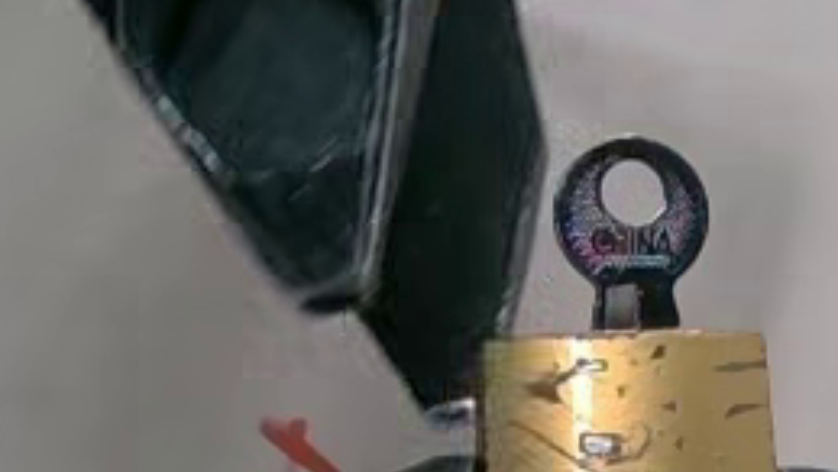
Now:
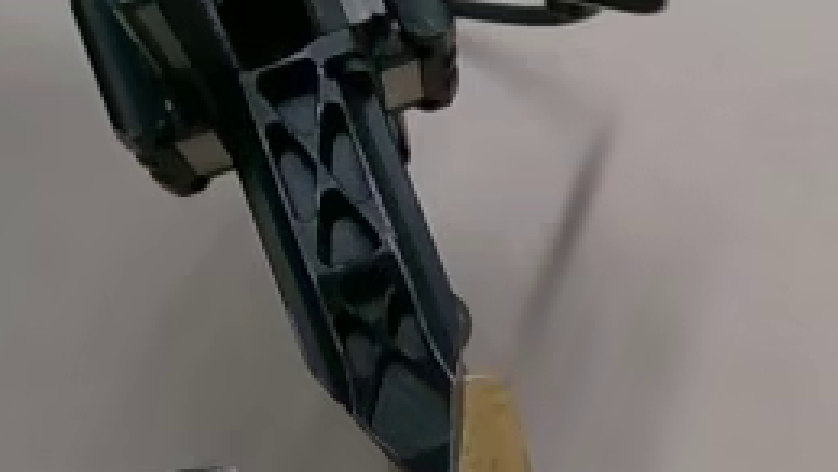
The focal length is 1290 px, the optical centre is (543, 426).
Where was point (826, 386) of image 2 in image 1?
out of view
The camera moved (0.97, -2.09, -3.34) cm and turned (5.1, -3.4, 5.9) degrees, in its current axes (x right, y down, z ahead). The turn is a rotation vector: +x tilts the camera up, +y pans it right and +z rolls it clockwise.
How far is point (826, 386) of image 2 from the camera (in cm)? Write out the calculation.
In image 1: out of view, so can't triangulate
Estimated depth ≈ 30.9 cm
